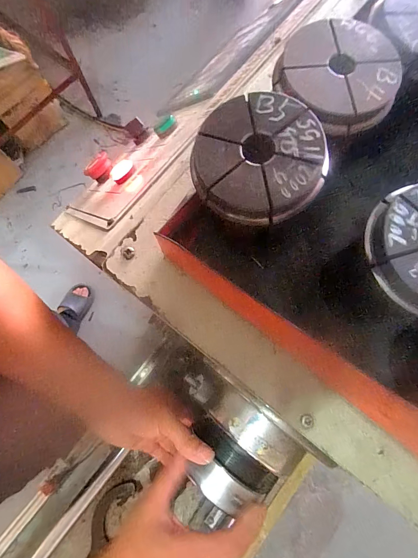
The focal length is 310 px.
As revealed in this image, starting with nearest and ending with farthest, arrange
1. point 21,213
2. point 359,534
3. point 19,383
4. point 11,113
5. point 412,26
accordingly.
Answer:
point 412,26, point 19,383, point 359,534, point 11,113, point 21,213

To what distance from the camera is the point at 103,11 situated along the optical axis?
1732 millimetres

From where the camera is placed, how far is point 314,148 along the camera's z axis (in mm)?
156

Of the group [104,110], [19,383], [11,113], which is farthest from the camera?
[104,110]

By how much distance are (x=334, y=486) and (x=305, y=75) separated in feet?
4.648

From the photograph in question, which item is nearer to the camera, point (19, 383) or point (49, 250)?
point (19, 383)

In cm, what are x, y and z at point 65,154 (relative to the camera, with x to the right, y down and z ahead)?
(-72.7, -63.0, 157.3)

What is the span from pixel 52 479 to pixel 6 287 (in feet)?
0.654

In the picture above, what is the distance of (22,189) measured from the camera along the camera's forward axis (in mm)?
1511

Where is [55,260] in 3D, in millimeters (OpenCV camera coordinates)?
(-722, -86, 1460)

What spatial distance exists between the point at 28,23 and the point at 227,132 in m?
2.389

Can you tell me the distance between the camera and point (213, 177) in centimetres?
16.0

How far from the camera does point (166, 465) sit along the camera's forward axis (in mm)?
357

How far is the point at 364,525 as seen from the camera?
1116 mm

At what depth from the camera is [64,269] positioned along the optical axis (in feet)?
4.780

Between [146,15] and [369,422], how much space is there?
2.274 meters

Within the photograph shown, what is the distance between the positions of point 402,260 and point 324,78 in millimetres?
109

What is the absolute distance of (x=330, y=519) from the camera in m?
1.165

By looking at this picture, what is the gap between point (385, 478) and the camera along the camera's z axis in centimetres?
22.0

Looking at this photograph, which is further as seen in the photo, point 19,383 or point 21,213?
point 21,213

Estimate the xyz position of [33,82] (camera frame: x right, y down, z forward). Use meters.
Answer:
(-0.699, -0.784, 1.240)

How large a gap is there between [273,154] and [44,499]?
36.7 centimetres

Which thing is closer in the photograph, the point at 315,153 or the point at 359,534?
the point at 315,153
